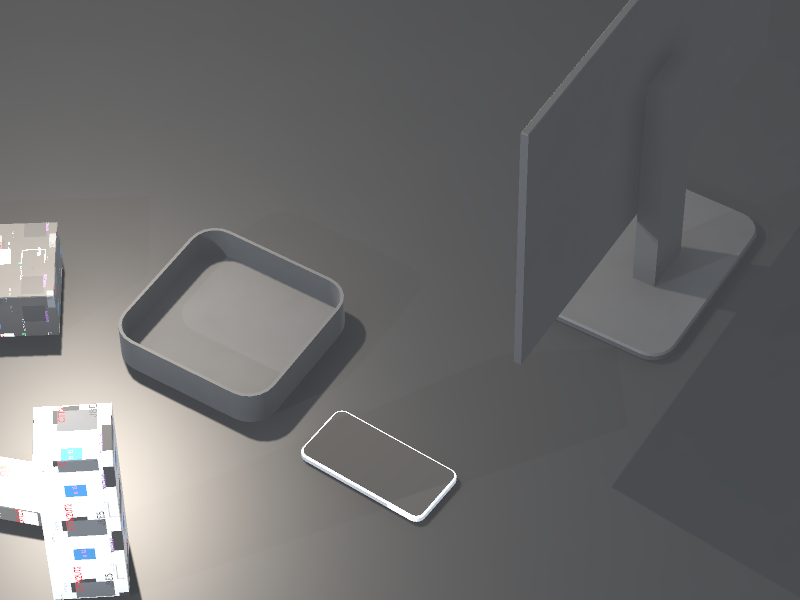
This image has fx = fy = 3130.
Input: How far off is the box at pixel [81, 500] from the phone at pixel [379, 466]?
Output: about 0.33 m
Input: What's the camera depth reading for the box at pixel [81, 500]?
Output: about 2.80 m
Input: So how far away from us is the monitor at pixel [627, 180] in this picture?
Output: about 3.02 m
Input: How far are the point at [695, 263] and the monitor at pixel [627, 180] from each other?
Output: about 0.19 m
Input: What's the distance to the tray at pixel [232, 324] from the camera position?
Output: about 3.13 m
